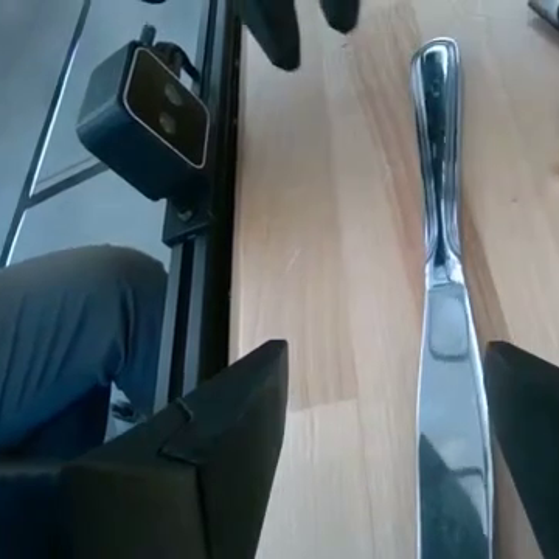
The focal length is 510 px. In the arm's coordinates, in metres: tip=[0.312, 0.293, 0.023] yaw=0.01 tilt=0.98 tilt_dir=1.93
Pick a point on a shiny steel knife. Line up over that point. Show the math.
Shiny steel knife: pixel (440, 295)
Where the gripper would land: (441, 404)
Gap right in the picture ≈ 0.003 m
Gap up in the picture ≈ 0.032 m
Picture right, in the arm's axes = (cos(yaw), sin(yaw)) = (cos(0.01), sin(0.01)) = (1.000, 0.010)
Picture up, in the arm's axes = (-sin(yaw), cos(yaw)) = (-0.010, 1.000)
Move = gap right · picture right + gap up · picture up = 0.003 · (1.000, 0.010) + 0.032 · (-0.010, 1.000) = (0.003, 0.032) m
New position = tip + move = (0.312, 0.293) + (0.003, 0.032) = (0.315, 0.325) m
Length of the move = √(0.003² + 0.032²) = 0.032 m
Lined up already (within 0.02 m)? 0.032 ≥ 0.02, so no
